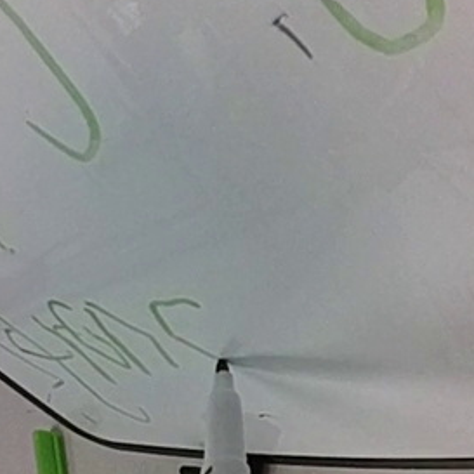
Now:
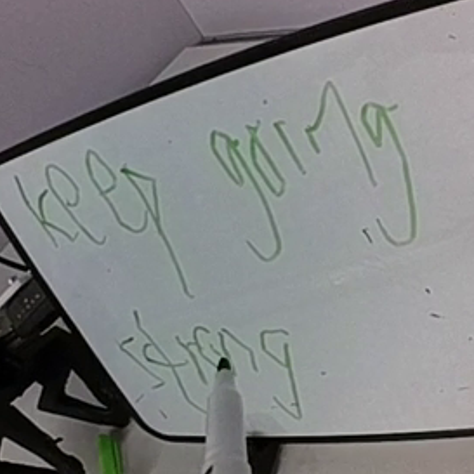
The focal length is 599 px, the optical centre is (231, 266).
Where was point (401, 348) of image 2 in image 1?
[450, 325]
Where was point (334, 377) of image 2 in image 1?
[315, 379]
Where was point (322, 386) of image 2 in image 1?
[296, 392]
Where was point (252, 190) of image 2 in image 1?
out of view
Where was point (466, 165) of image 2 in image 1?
out of view
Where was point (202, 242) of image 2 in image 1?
out of view
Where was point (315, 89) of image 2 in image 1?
out of view
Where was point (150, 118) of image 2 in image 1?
out of view
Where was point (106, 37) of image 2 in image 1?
out of view
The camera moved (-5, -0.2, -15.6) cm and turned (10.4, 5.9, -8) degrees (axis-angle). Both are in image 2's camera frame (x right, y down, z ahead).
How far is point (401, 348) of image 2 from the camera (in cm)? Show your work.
In image 1: (450, 325)
Lens distortion: too large to triangulate
Depth by eye: about 26.0 cm
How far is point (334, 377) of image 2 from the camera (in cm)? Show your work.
In image 1: (315, 379)
Lens distortion: small
With the camera's turn undone = (315, 379) rotated by (-10.4, -5.9, 8) degrees = (231, 502)
Shift in y = 502 - 377 = 125 px
Pixels from centre = 502 - 266 = 236 px
Depth = (focal length * move down - pixels from centre * move ahead) / shift = (599 * (-0.2) - 236 * (-15.6)) / 125 = (-119.8 - (-3681.6)) / 125 = 3561.8 / 125 = 28.5 cm
